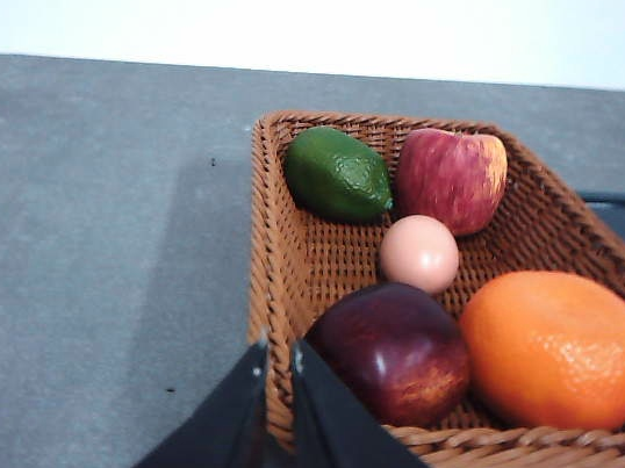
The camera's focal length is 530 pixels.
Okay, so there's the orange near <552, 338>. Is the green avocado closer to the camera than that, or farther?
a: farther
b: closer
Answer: a
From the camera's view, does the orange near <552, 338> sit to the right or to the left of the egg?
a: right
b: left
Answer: a
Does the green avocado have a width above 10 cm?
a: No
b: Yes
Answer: a
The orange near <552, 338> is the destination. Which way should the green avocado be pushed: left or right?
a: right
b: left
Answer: a
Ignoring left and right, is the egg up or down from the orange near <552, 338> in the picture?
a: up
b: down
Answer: a
